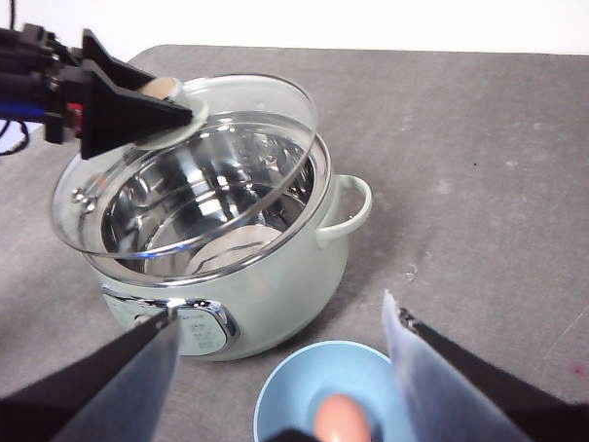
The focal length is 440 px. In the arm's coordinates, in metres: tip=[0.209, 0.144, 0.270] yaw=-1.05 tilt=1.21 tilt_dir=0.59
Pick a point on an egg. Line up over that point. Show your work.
Egg: pixel (343, 428)
Going straight down, the gripper lands: below the picture
Offset right in the picture ≈ 0.008 m
Offset up in the picture ≈ 0.060 m
Picture right, in the arm's axes = (cos(yaw), sin(yaw)) = (cos(-1.05), sin(-1.05)) = (0.498, -0.867)
Picture up, in the arm's axes = (-sin(yaw), cos(yaw)) = (0.867, 0.498)
Move = offset right × picture right + offset up × picture up = 0.008 × (0.498, -0.867) + 0.060 × (0.867, 0.498) = (0.056, 0.023) m
New position = tip + move = (0.209, 0.144) + (0.056, 0.023) = (0.265, 0.167) m
Distance to move = √(0.056² + 0.023²) = 0.061 m
Lined up before the move (within 0.02 m)? 0.061 ≥ 0.02, so no
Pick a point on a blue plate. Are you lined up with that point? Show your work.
Blue plate: pixel (297, 390)
Going straight down, the gripper lands: below the picture
Offset right in the picture ≈ -0.027 m
Offset up in the picture ≈ 0.096 m
Picture right, in the arm's axes = (cos(yaw), sin(yaw)) = (cos(-1.05), sin(-1.05)) = (0.498, -0.867)
Picture up, in the arm's axes = (-sin(yaw), cos(yaw)) = (0.867, 0.498)
Move = offset right × picture right + offset up × picture up = -0.027 × (0.498, -0.867) + 0.096 × (0.867, 0.498) = (0.070, 0.071) m
New position = tip + move = (0.209, 0.144) + (0.070, 0.071) = (0.279, 0.215) m
Distance to move = √(0.070² + 0.071²) = 0.100 m
Lined up (within 0.02 m)? 0.100 ≥ 0.02, so no
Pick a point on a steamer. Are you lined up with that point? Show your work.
Steamer: pixel (287, 274)
Going straight down, the gripper lands: below the picture
Offset right in the picture ≈ -0.023 m
Offset up in the picture ≈ 0.155 m
Picture right, in the arm's axes = (cos(yaw), sin(yaw)) = (cos(-1.05), sin(-1.05)) = (0.498, -0.867)
Picture up, in the arm's axes = (-sin(yaw), cos(yaw)) = (0.867, 0.498)
Move = offset right × picture right + offset up × picture up = -0.023 × (0.498, -0.867) + 0.155 × (0.867, 0.498) = (0.123, 0.097) m
New position = tip + move = (0.209, 0.144) + (0.123, 0.097) = (0.332, 0.241) m
Distance to move = √(0.123² + 0.097²) = 0.157 m
Lined up (within 0.02 m)? 0.157 ≥ 0.02, so no
